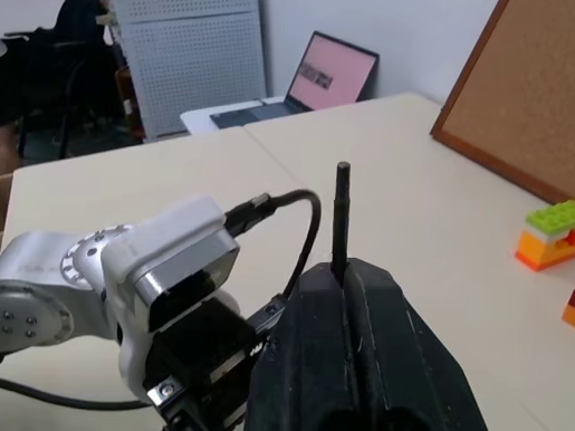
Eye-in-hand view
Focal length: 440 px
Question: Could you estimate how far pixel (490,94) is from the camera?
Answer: ~62.7 cm

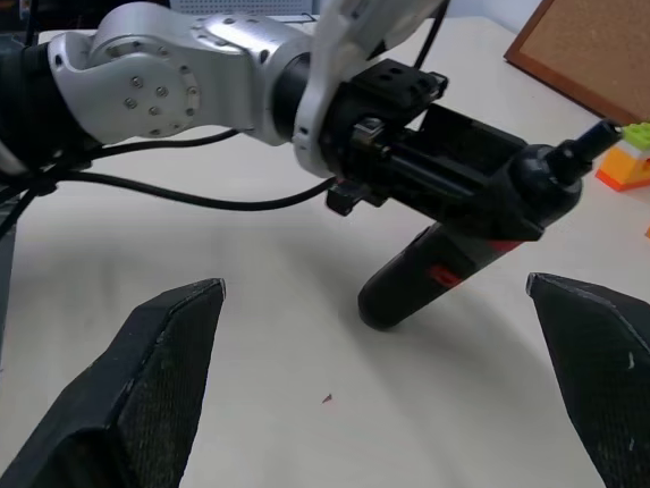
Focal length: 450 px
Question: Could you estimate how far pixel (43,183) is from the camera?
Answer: ~24.0 cm

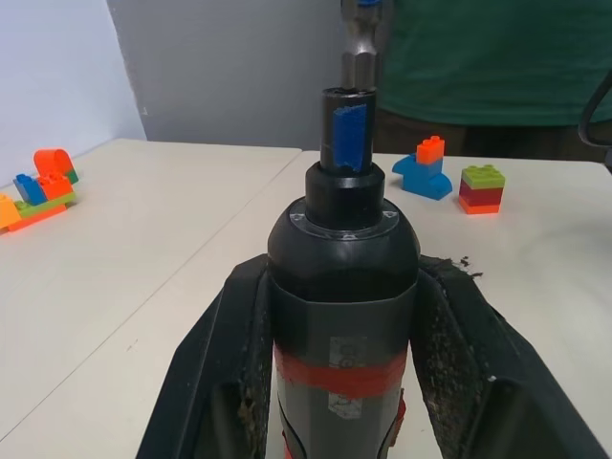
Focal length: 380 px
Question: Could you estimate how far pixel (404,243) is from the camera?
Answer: ~7.5 cm

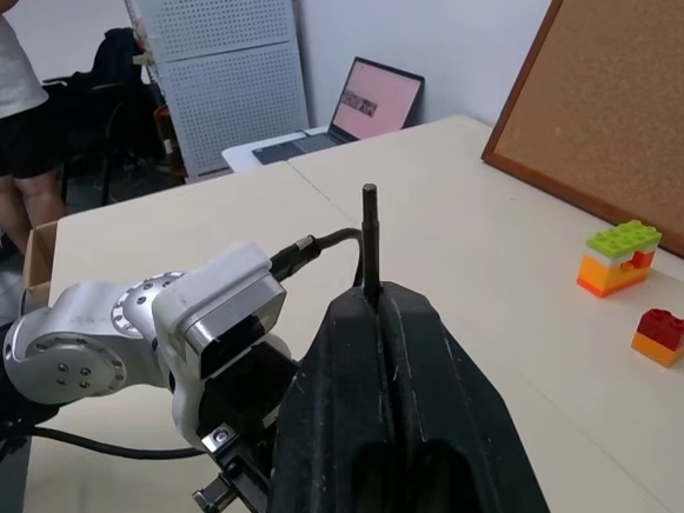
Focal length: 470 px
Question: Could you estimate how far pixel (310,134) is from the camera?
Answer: ~125.8 cm

